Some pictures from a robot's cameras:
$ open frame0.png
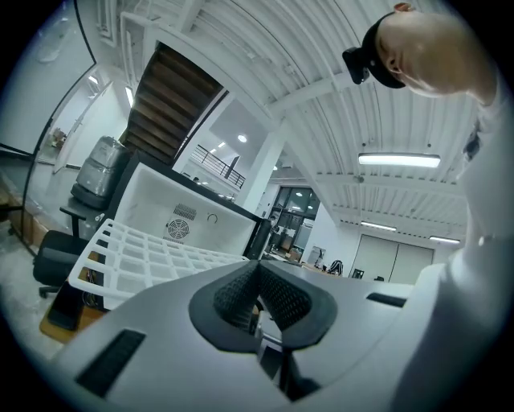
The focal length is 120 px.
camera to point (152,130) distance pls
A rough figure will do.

Approx. 1.6 m.

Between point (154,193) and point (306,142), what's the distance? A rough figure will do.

Approx. 2.3 m.

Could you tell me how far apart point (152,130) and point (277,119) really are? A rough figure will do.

Approx. 2.2 m.

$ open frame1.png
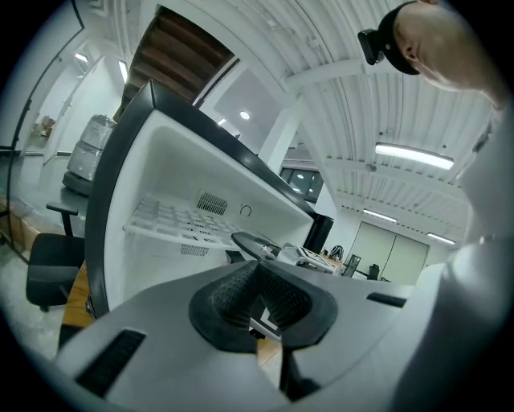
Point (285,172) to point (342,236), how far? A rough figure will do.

Approx. 4.2 m.

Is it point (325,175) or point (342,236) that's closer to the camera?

Point (325,175).

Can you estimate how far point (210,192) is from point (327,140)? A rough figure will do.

Approx. 2.5 m.

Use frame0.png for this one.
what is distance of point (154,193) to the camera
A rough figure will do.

Approx. 0.3 m.

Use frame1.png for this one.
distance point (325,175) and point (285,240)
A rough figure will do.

Approx. 3.1 m.

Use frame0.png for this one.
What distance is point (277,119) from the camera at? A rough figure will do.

Approx. 1.6 m.

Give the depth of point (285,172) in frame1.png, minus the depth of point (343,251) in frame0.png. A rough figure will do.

1.9 m.

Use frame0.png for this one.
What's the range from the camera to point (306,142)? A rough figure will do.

Approx. 1.9 m.

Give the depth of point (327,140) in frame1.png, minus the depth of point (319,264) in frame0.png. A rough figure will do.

-1.0 m.

